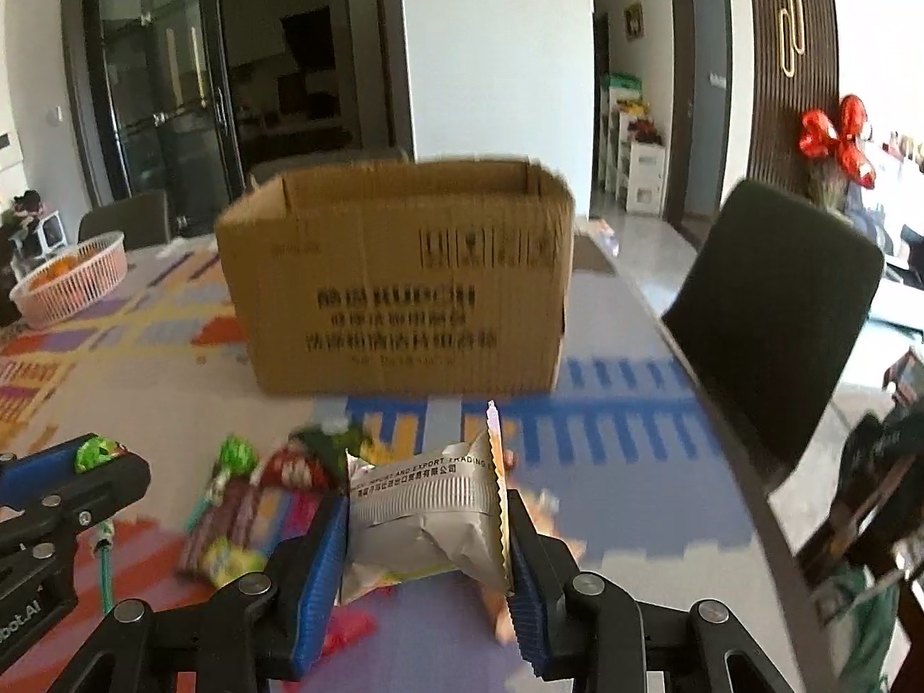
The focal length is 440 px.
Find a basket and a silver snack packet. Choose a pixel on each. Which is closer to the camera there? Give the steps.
Basket: pixel (100, 268), depth: about 57.2 cm
Silver snack packet: pixel (427, 514), depth: about 9.4 cm
Comparison: 9.4 < 57.2
Closer: silver snack packet
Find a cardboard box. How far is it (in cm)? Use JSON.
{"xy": [403, 278], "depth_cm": 26.6}
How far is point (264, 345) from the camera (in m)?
0.307
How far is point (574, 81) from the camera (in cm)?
108.3
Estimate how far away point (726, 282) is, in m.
0.616
